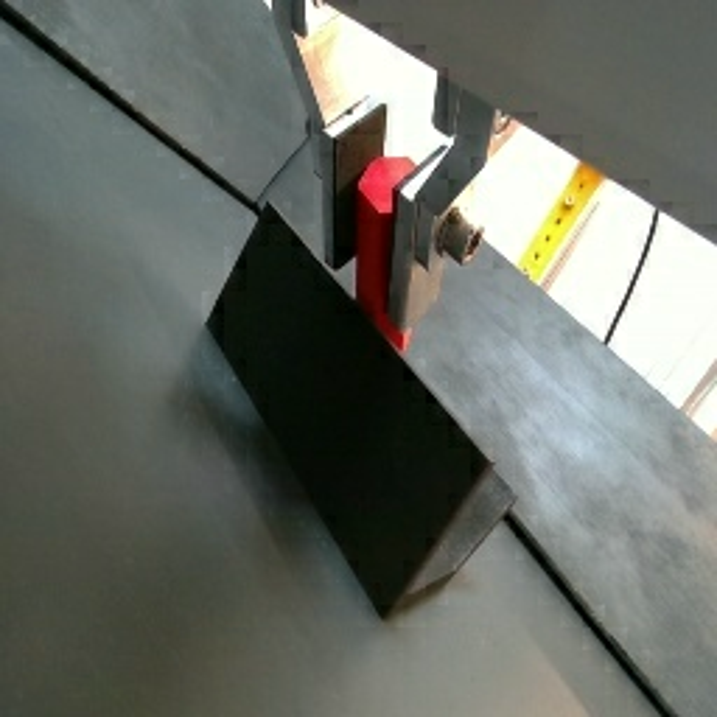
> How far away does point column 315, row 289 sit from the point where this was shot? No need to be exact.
roughly 16 centimeters
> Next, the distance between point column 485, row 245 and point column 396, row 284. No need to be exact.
roughly 41 centimeters
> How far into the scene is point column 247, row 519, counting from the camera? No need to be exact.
roughly 12 centimeters
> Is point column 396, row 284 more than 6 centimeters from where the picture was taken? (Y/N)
Y
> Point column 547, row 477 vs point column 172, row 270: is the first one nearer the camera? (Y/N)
N
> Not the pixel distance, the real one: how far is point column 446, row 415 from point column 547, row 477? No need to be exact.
roughly 26 centimeters
